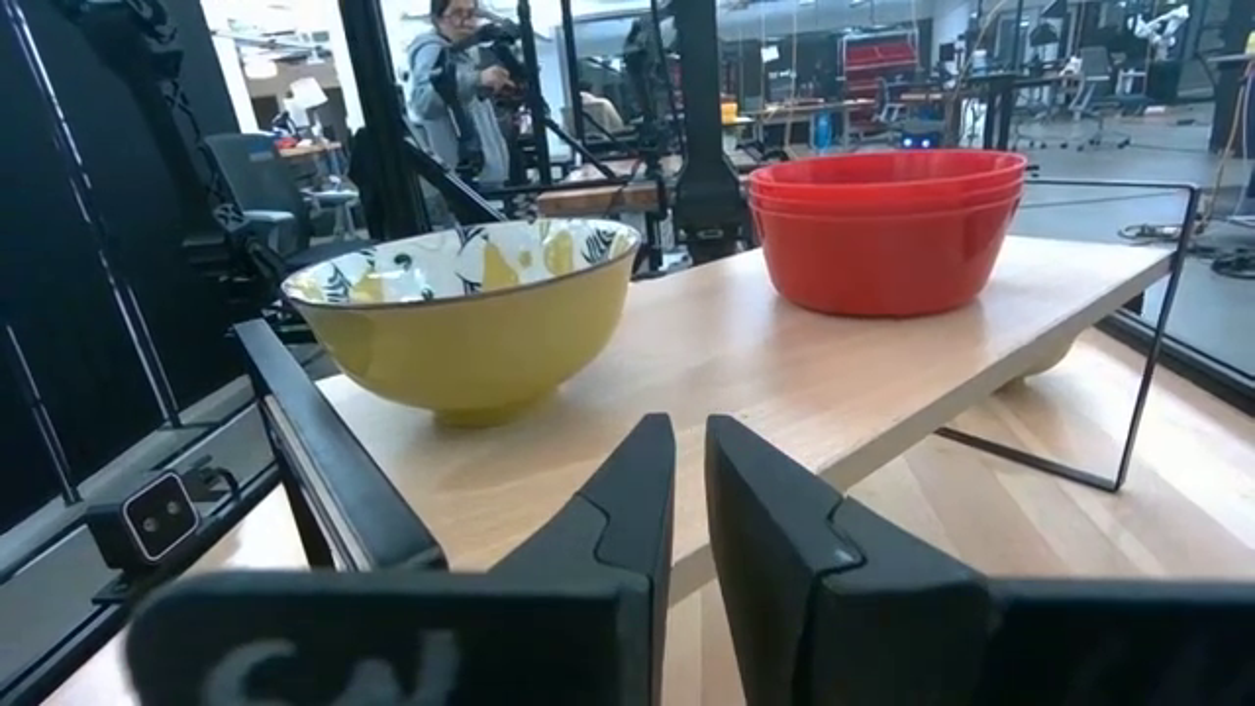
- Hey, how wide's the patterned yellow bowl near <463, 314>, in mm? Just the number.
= 89
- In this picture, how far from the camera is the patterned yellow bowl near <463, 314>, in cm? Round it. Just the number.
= 17
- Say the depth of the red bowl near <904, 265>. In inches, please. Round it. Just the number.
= 10
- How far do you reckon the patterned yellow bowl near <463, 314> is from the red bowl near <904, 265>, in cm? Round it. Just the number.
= 18
